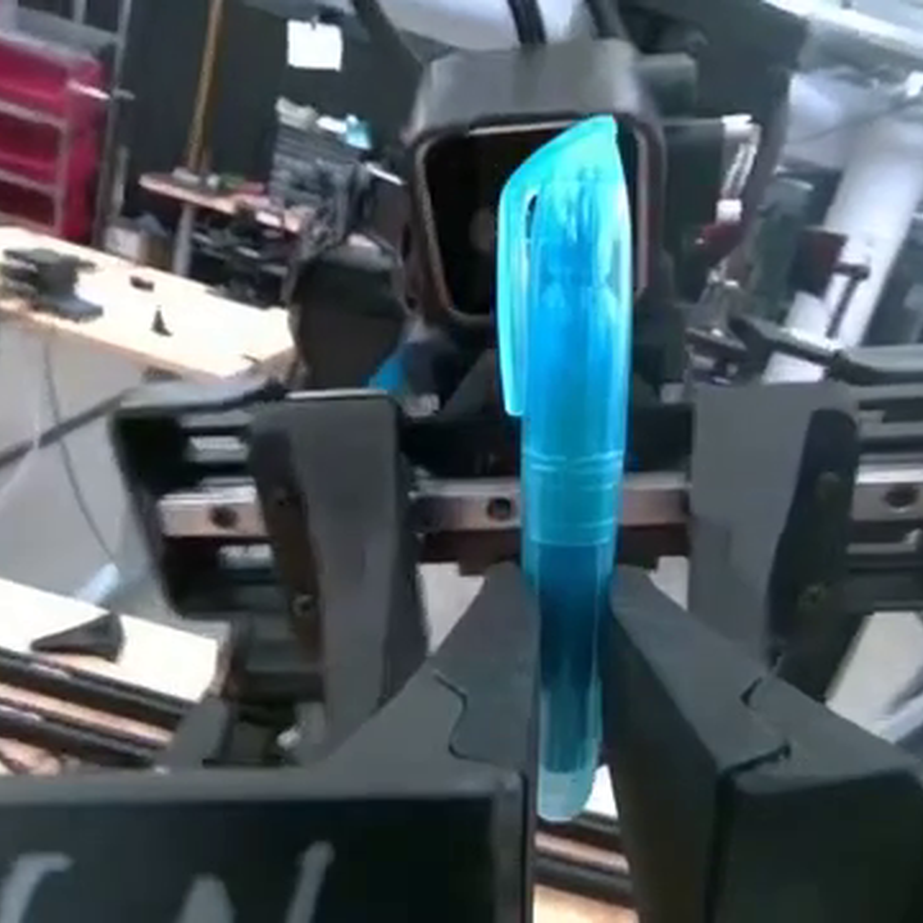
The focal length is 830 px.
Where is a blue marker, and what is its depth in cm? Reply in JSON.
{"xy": [567, 216], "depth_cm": 8.0}
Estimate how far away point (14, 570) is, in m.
2.185
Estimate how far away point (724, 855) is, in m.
0.060
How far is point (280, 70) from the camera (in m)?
4.420
